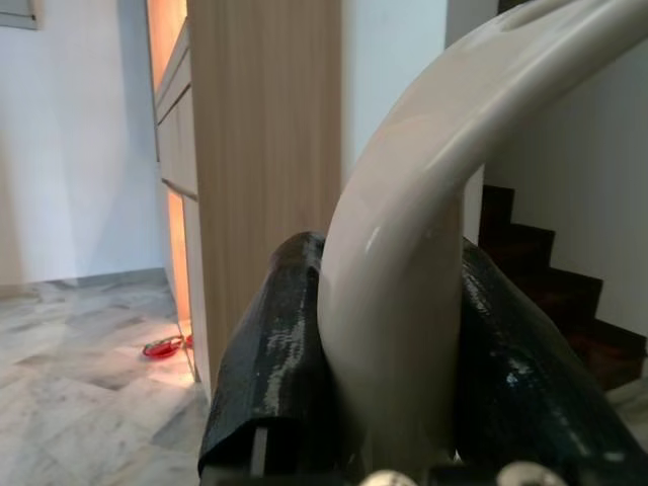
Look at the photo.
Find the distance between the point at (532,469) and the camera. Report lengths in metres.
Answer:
0.084
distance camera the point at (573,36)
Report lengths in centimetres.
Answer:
7.2
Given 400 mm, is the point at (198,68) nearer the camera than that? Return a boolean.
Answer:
False
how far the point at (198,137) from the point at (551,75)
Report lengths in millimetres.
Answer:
1060
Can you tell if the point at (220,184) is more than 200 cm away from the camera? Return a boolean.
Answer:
False
